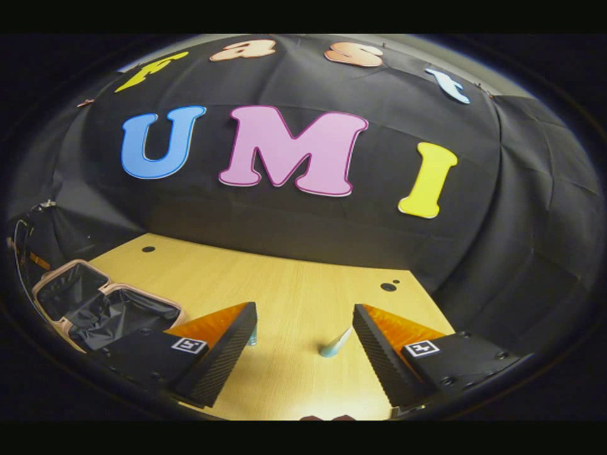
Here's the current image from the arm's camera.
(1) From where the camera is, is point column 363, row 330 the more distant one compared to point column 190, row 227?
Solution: No.
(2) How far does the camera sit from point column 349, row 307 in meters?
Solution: 0.454 m.
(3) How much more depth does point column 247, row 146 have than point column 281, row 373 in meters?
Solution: 0.228 m.
